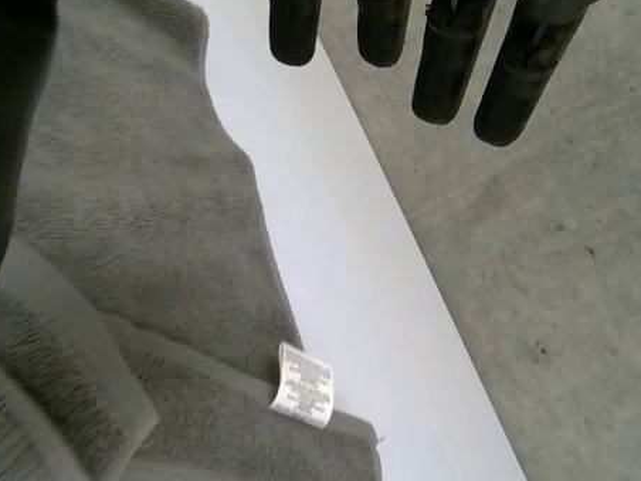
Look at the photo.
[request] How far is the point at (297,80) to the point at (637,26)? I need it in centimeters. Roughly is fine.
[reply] 36
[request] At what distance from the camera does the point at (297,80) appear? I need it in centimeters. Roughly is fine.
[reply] 69
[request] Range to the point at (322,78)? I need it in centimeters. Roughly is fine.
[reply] 75
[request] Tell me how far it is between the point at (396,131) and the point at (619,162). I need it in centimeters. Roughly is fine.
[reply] 26
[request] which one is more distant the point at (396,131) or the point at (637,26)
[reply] point at (396,131)
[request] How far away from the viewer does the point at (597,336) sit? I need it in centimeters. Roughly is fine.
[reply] 60
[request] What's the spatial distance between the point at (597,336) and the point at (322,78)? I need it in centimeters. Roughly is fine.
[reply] 45
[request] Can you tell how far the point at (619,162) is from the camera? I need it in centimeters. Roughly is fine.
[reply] 60
